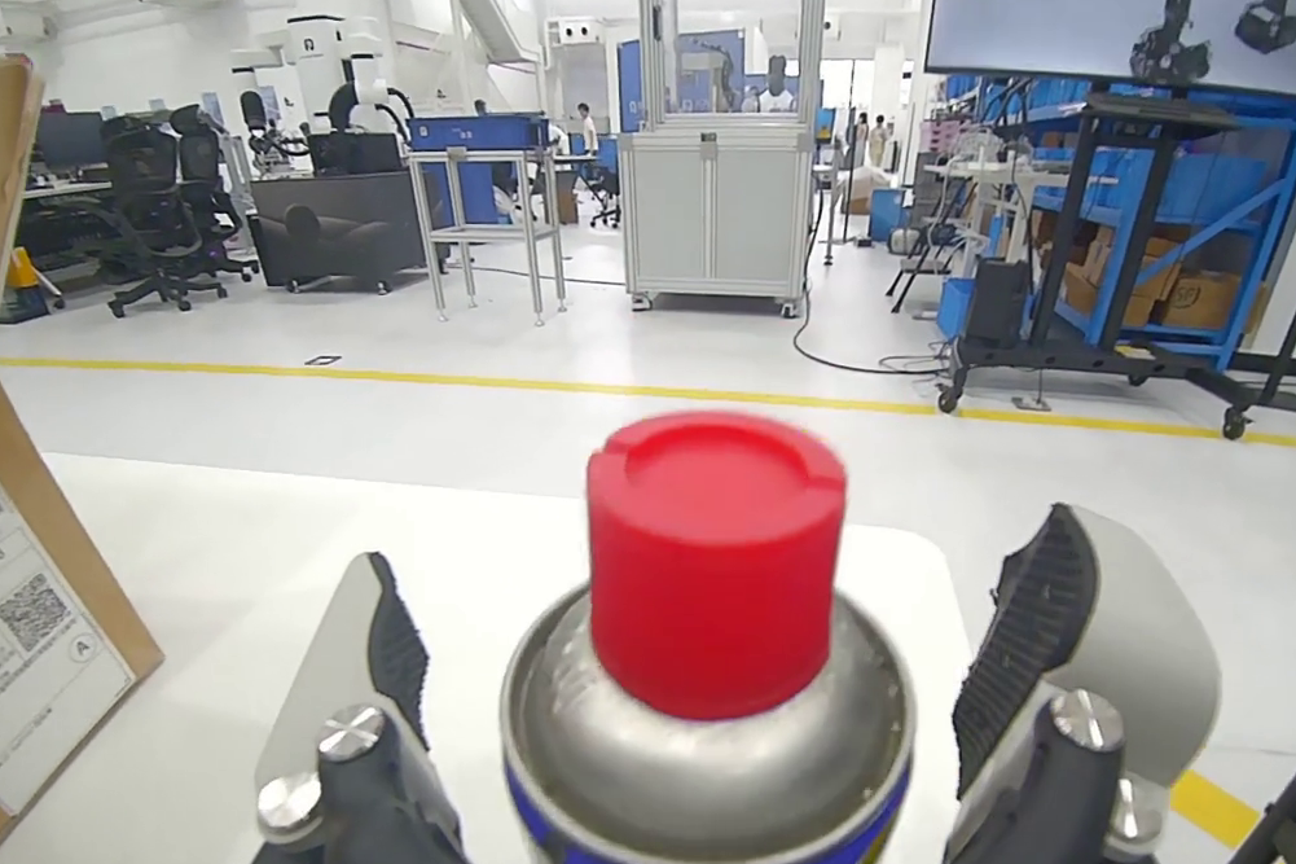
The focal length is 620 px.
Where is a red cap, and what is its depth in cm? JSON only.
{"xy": [707, 584], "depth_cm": 6.6}
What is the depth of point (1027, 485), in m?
1.769
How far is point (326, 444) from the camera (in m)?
2.010
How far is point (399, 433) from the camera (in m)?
2.080
